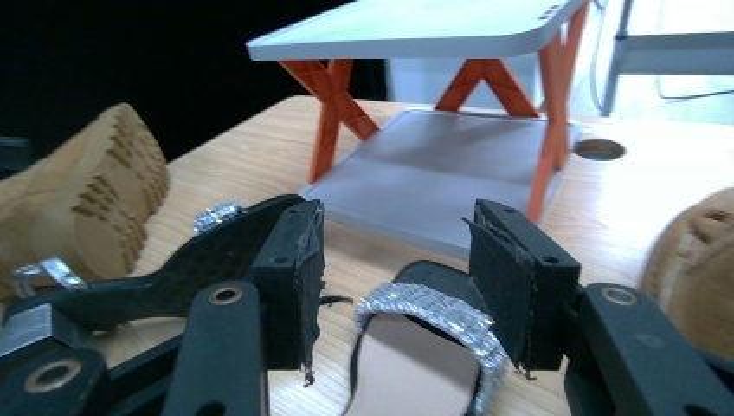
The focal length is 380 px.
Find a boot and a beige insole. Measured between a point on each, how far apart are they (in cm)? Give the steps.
Boot: pixel (80, 201), depth ≈ 32.7 cm
Beige insole: pixel (419, 370), depth ≈ 21.9 cm
Offset in the image plane ≈ 29.9 cm
Depth offset = 32.7 - 21.9 = 10.8 cm
Straight-line distance = √(offset in the image plane² + depth offset²) = √(29.9² + 10.8²) = 31.8 cm
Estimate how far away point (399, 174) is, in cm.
41.5
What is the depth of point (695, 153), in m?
0.369
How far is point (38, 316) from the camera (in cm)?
25.9
